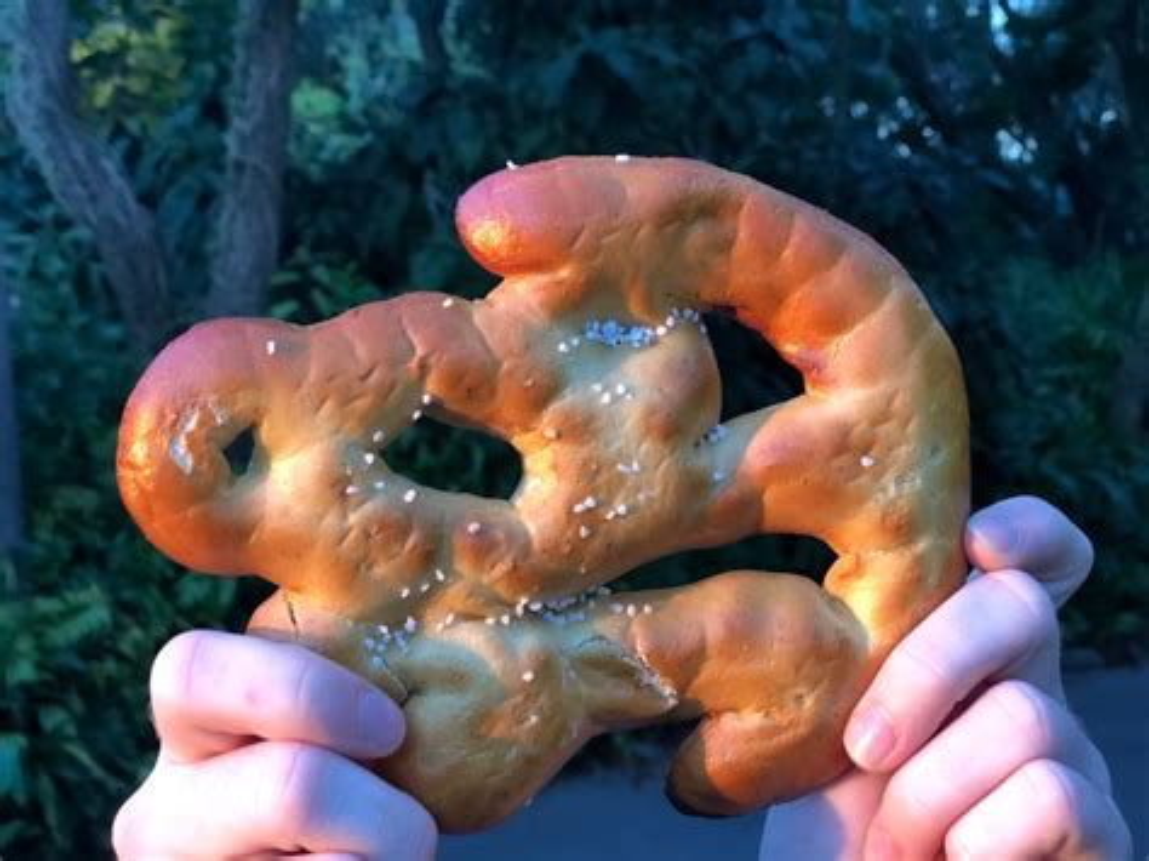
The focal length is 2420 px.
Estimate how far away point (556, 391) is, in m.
0.50
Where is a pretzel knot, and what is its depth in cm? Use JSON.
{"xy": [585, 486], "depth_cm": 50.4}
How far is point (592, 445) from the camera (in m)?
0.51
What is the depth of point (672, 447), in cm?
51.0
